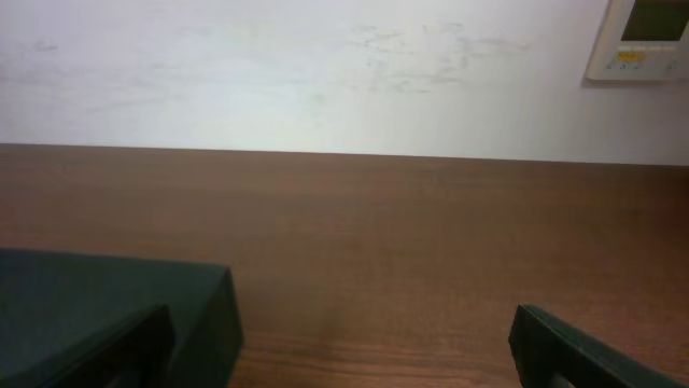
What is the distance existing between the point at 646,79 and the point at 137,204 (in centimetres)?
76.1

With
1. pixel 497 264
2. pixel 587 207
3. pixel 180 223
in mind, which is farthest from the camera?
pixel 587 207

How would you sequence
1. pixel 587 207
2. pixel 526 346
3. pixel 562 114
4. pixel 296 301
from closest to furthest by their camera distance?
pixel 526 346 → pixel 296 301 → pixel 587 207 → pixel 562 114

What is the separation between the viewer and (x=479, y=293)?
1.092 feet

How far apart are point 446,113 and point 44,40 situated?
671mm

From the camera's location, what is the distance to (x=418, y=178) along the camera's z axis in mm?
542

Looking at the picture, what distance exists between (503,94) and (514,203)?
0.189m

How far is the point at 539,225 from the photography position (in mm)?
433

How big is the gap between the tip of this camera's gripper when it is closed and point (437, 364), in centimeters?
21.4

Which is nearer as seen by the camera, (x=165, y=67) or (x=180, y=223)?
(x=180, y=223)

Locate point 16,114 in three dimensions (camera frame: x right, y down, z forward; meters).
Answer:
(-0.597, -0.143, 0.637)

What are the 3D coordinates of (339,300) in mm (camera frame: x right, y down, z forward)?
(-2, 100, 326)

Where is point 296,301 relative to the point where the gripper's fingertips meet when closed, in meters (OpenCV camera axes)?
(-0.041, 0.066, 0.230)

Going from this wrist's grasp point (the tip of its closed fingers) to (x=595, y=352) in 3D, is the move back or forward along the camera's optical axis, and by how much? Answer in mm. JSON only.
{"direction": "back", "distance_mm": 28}

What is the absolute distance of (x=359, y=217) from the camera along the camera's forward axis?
1.465 ft

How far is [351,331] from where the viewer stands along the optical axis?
11.61 inches

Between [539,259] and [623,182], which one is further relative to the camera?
[623,182]

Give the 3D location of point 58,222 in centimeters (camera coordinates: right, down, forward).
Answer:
(-35.2, 3.7, 43.0)

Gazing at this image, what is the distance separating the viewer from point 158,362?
88mm

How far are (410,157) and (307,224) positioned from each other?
0.260 meters

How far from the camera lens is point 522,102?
559 mm

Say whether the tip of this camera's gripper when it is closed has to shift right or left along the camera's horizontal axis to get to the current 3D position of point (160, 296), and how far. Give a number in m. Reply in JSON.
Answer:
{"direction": "left", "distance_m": 0.112}

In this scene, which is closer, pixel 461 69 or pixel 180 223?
pixel 180 223

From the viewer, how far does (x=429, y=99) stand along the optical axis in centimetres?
56.9

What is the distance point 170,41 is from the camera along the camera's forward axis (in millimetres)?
554

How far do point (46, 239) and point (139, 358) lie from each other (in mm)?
435

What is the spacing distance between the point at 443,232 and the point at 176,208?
34.5 centimetres
